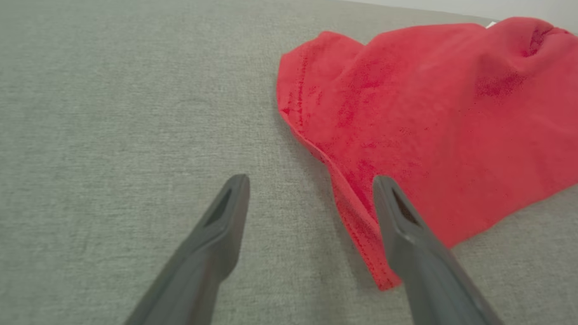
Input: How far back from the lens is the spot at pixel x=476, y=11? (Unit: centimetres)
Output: 61.3
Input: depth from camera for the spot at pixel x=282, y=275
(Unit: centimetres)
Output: 13.4
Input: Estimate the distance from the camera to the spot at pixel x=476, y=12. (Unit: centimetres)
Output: 61.2
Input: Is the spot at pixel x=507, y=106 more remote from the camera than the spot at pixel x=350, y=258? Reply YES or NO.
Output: YES
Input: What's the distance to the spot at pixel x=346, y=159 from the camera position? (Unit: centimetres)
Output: 17.1
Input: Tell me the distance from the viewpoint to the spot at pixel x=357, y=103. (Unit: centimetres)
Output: 18.6
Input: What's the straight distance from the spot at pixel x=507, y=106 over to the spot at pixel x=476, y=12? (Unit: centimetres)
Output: 55.4
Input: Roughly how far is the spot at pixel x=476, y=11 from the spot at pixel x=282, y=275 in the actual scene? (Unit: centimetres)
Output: 71.3
